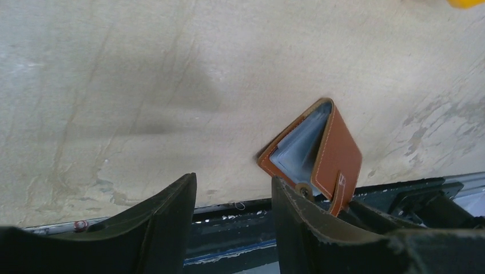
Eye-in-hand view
- How far ahead, along the approach direction, is the card holder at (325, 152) from the gripper fingers?
A. 4 centimetres
B. 1 centimetre
C. 2 centimetres
D. 3 centimetres
- A
- is the gripper right of the card holder
A. No
B. Yes
- A
